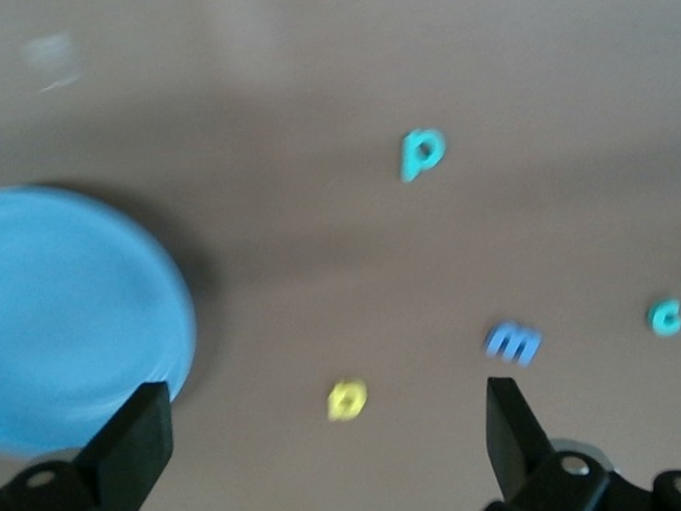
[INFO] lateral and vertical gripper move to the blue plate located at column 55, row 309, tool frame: Left by 208mm and down by 41mm
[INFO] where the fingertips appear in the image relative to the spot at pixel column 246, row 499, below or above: Above
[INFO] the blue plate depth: 373mm
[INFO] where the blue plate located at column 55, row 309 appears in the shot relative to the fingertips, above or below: Above
